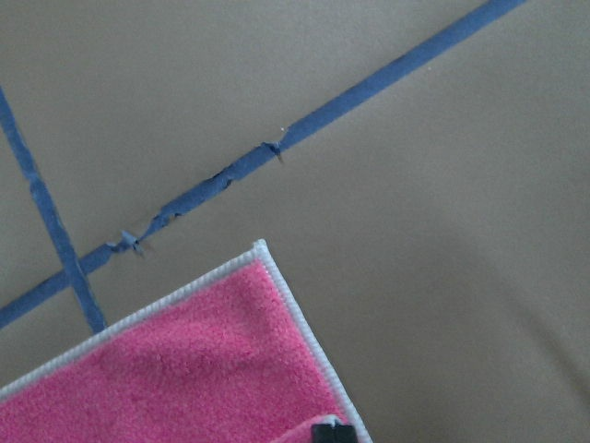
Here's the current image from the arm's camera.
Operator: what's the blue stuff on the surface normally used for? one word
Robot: marking
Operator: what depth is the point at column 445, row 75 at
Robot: 211 mm
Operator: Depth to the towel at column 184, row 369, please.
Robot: 214 mm
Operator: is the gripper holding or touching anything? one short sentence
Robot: It seems to be touching the pink cloth at the bottom edge of the view, though a firm grip can't be confirmed.
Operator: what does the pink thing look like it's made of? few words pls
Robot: soft terry-type fabric
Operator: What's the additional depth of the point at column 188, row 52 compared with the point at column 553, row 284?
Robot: 47 mm
